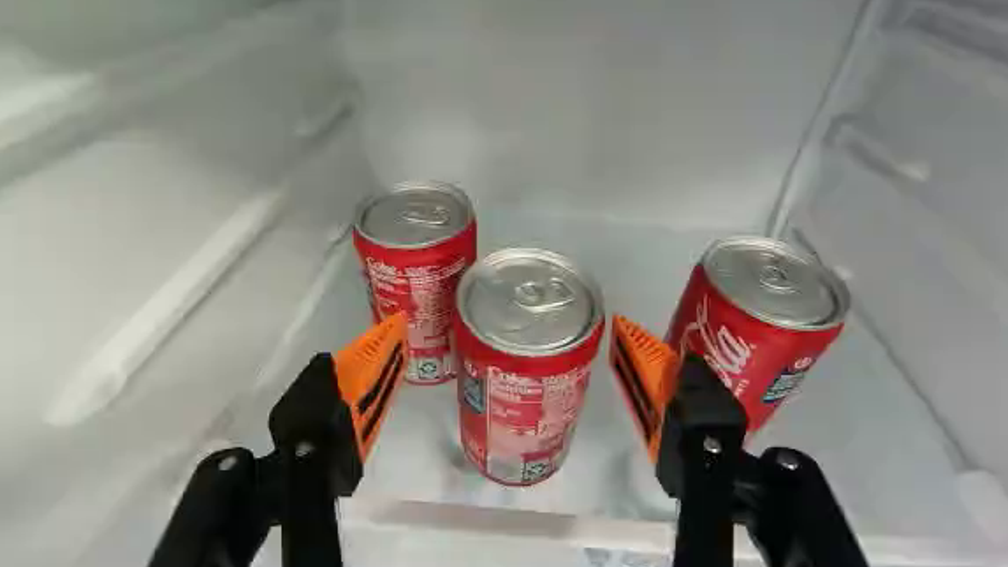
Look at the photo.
**Question:** Reading the image from its left edge, does the red drink can at pixel (760, 309) come later than the separate can at pixel (530, 309)?
**Answer:** yes

**Question:** If the separate can at pixel (530, 309) were nudged slightly leftward in the image, would it get farther sideways from the red drink can at pixel (760, 309)?
**Answer:** yes

